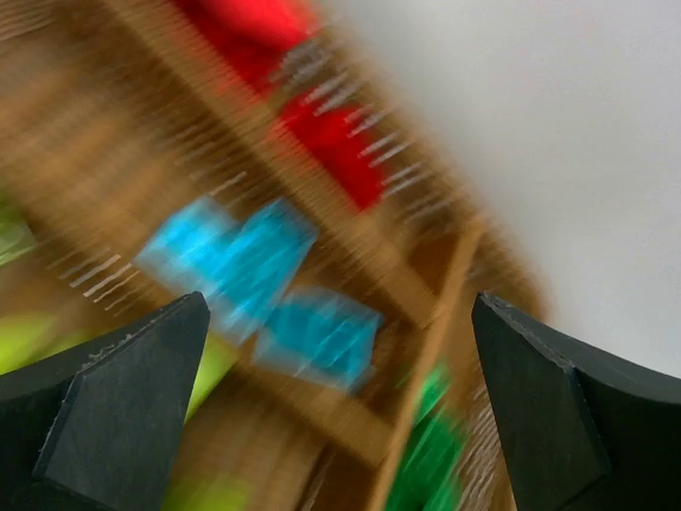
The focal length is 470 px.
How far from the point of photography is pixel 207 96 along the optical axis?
0.227m

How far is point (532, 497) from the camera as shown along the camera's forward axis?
0.102 m

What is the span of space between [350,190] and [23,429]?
249mm

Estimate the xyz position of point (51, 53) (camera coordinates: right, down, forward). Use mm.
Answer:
(-133, -93, 216)

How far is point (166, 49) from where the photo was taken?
21.6 cm

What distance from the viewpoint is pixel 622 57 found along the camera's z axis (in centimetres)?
31.7

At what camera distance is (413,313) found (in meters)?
0.290

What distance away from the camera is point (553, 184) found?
0.396 metres

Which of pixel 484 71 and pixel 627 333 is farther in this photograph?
pixel 627 333

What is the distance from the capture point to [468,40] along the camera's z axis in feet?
1.214

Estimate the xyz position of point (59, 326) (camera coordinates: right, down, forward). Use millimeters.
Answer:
(-117, 30, 198)

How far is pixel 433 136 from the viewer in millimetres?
425

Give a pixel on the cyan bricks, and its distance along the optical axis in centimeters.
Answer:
[242,260], 23.6 centimeters

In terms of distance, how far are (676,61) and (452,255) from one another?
202 millimetres

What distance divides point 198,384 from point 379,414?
0.103 meters

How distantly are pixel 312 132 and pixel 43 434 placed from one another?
228 millimetres

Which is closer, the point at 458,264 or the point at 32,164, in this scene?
the point at 32,164

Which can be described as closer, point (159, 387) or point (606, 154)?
point (159, 387)
